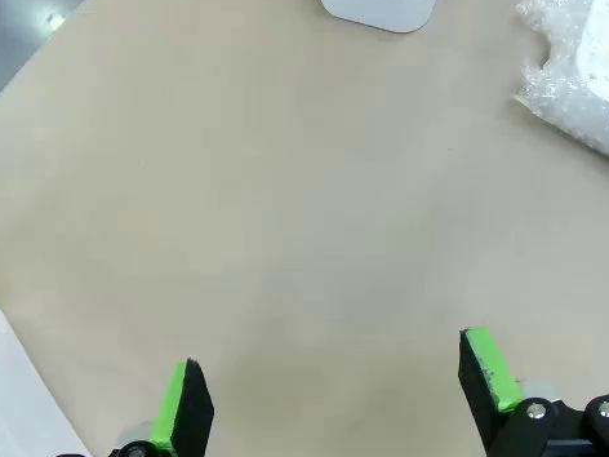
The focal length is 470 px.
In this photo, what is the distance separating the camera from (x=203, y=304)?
26.0cm

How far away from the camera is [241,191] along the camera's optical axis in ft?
0.86

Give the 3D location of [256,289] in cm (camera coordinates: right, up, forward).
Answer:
(-2.7, -3.4, 25.5)

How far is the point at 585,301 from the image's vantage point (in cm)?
22.0

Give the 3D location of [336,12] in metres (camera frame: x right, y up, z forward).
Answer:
(0.019, 0.127, 0.255)

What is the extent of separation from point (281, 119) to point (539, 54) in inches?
6.22

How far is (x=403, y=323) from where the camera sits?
239 mm

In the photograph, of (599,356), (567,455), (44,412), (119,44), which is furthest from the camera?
(119,44)

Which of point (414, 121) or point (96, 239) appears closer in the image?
point (414, 121)

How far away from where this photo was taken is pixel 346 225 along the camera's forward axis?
0.817 feet

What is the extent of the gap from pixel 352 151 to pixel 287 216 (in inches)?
1.99

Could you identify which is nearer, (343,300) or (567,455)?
(567,455)

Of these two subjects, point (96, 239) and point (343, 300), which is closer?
point (343, 300)

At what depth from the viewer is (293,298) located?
9.88 inches

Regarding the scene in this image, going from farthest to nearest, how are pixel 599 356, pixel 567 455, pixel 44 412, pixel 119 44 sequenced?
pixel 119 44
pixel 44 412
pixel 599 356
pixel 567 455

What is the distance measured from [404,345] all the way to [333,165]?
10.4 centimetres

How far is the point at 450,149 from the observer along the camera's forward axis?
9.53 inches

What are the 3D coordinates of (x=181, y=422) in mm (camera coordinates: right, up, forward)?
(-33, -52, 115)

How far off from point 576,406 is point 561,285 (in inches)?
2.72

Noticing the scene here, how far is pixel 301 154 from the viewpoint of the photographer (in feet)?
0.84

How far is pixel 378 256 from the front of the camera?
0.801 feet

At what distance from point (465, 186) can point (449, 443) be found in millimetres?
140

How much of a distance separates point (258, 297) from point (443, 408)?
11.8 cm
